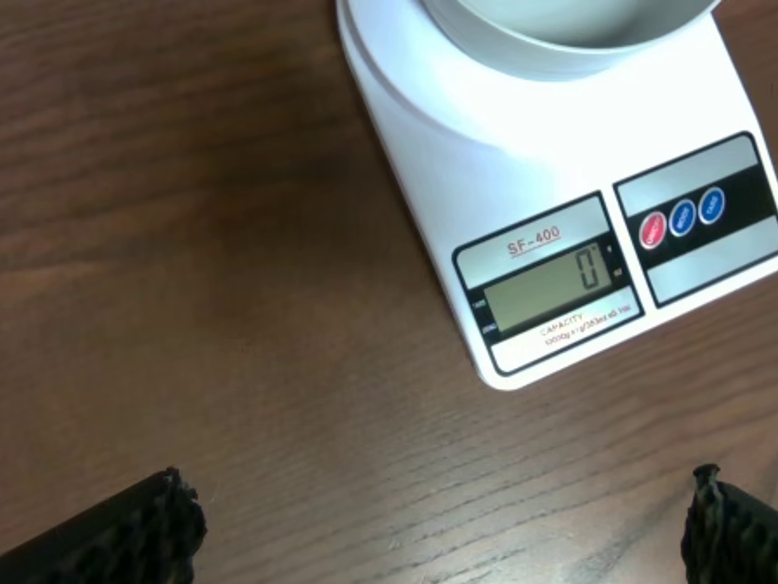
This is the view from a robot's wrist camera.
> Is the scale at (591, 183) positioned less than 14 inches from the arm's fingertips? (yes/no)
Yes
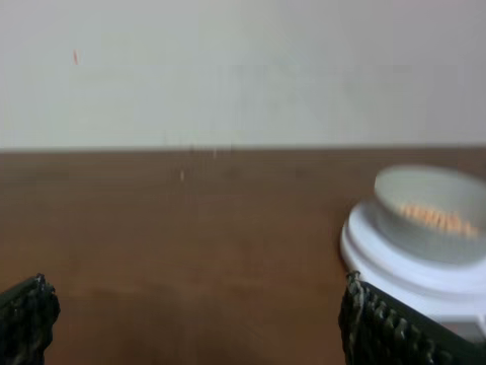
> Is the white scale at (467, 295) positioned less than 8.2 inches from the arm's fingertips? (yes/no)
No
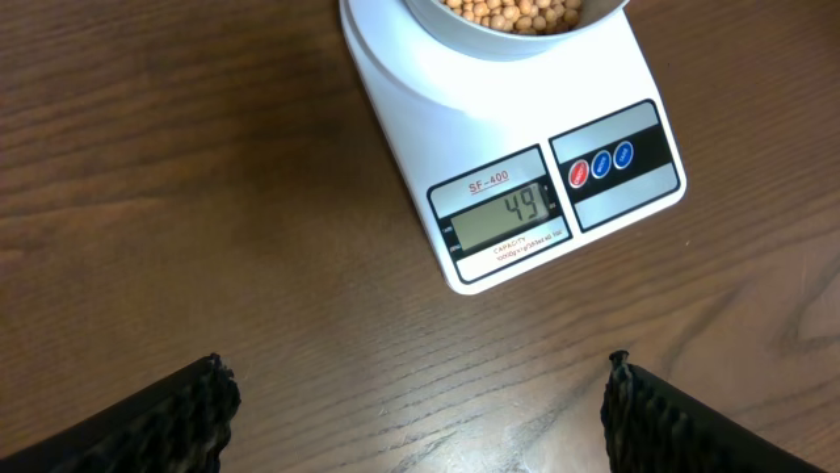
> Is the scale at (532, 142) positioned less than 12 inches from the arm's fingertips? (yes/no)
Yes
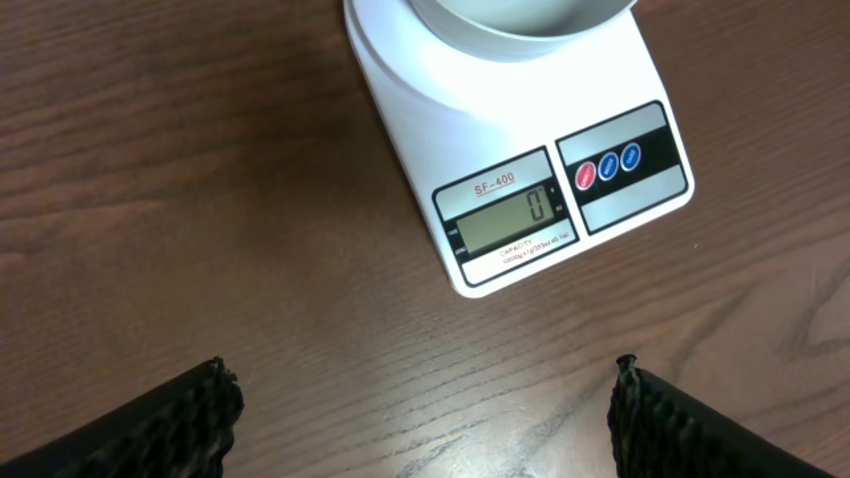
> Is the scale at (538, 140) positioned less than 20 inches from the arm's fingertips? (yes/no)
Yes
